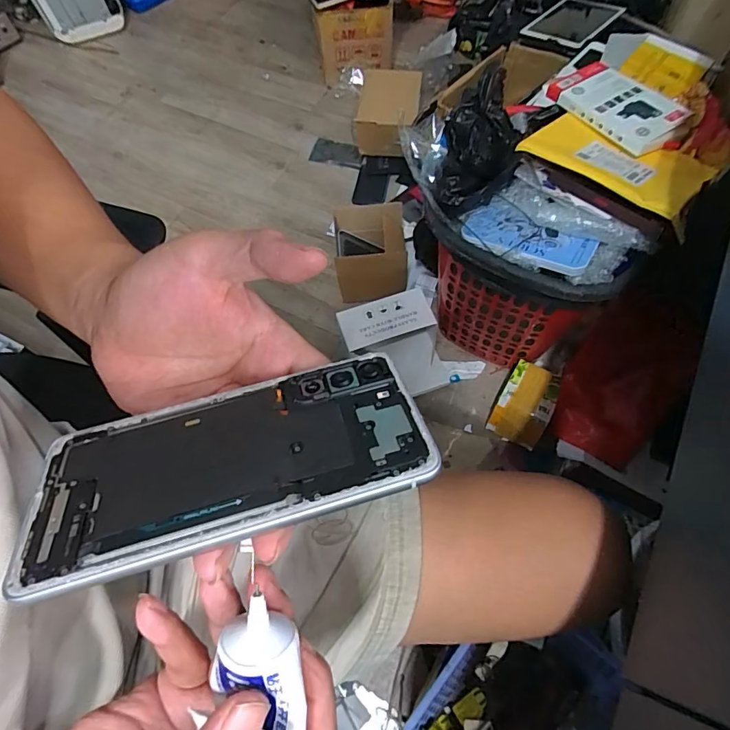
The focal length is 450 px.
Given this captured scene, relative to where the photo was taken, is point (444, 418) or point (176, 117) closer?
point (444, 418)

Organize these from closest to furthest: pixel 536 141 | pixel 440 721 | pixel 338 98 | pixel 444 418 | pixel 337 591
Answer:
pixel 337 591 → pixel 440 721 → pixel 536 141 → pixel 444 418 → pixel 338 98

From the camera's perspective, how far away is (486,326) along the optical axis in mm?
819

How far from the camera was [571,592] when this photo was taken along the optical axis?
0.327 metres

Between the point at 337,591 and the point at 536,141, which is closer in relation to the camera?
the point at 337,591

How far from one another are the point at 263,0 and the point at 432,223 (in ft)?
4.860

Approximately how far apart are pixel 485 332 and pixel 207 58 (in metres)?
1.339

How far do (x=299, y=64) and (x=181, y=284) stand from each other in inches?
58.73

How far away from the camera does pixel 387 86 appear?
4.081 ft

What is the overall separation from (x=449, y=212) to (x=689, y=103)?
1.266 ft

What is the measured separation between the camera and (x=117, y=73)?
142.5 cm

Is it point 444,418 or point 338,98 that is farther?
point 338,98

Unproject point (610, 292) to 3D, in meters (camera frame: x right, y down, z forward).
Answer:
(0.320, -0.095, 0.595)

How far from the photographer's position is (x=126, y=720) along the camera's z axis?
0.205 metres

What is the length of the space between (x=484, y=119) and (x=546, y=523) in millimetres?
538

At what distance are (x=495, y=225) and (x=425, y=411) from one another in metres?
0.413

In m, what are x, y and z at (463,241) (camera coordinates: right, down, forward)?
(0.139, -0.174, 0.643)

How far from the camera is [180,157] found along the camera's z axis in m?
1.263

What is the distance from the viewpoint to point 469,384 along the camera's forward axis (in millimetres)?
941

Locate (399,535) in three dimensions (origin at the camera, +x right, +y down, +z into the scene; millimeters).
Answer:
(25, 127, 341)

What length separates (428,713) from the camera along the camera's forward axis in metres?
0.506

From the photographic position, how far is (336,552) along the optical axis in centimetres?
33.9

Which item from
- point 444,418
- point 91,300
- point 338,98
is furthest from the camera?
point 338,98
